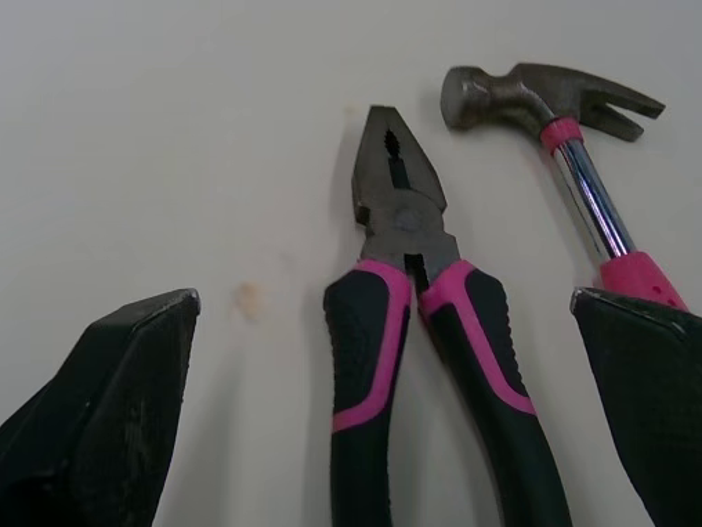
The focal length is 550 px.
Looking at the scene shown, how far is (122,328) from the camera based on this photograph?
0.074 meters

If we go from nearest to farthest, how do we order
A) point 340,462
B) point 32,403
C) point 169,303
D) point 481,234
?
point 32,403, point 169,303, point 340,462, point 481,234

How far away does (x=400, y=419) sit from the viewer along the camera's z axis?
0.451 feet

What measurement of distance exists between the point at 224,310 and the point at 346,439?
52 mm

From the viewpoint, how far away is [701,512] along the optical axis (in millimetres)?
69

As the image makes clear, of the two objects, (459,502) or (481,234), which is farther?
(481,234)

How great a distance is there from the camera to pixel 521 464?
11.4cm

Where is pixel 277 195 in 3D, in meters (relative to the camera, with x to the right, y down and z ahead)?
(-0.023, -0.021, 0.166)

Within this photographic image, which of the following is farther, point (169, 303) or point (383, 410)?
point (383, 410)

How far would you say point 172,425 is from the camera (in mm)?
86

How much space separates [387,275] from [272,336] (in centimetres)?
3.6

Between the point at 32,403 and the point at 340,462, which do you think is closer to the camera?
the point at 32,403

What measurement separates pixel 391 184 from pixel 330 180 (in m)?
0.027

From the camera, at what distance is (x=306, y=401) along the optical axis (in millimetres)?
137

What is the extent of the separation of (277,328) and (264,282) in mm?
14

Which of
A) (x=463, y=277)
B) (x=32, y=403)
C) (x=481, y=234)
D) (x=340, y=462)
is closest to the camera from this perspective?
(x=32, y=403)

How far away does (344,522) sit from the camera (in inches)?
4.24

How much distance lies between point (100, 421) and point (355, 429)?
0.062 meters

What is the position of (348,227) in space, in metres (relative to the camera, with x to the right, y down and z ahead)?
(-0.001, -0.011, 0.164)

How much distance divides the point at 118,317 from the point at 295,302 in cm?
7.3

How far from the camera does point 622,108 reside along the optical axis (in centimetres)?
20.1

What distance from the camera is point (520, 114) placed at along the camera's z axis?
0.186 metres

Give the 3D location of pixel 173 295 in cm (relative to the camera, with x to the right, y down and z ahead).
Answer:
(-3.1, 0.6, 9.5)
